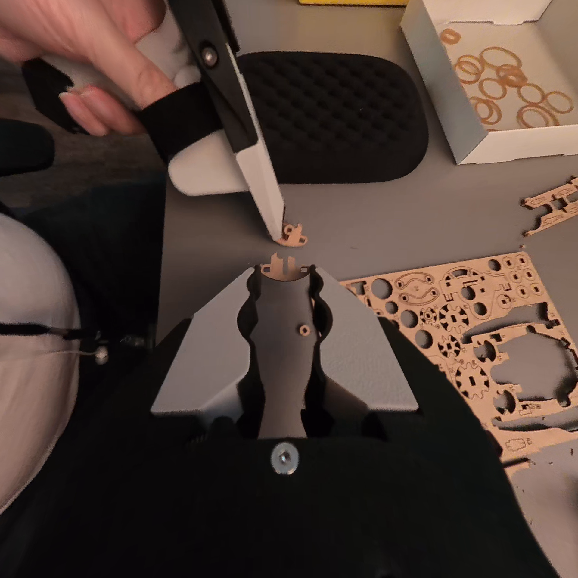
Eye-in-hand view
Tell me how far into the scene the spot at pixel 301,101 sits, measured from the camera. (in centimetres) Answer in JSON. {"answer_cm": 20.0}
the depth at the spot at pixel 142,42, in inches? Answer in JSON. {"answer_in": 4.6}
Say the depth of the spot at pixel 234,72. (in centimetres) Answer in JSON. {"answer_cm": 10.4}
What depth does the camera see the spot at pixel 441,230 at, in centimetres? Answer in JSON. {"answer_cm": 19.8}
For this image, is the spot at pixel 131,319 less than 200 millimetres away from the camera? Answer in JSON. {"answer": false}
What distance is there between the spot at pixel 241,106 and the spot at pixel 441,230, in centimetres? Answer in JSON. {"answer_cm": 17.3}
